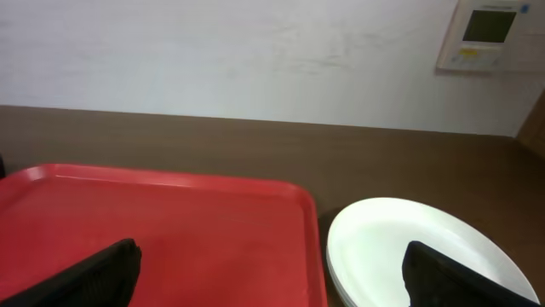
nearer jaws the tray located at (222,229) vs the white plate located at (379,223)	the tray
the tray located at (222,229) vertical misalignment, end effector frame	down 151 mm
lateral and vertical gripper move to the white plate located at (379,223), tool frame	right 135 mm, then down 151 mm
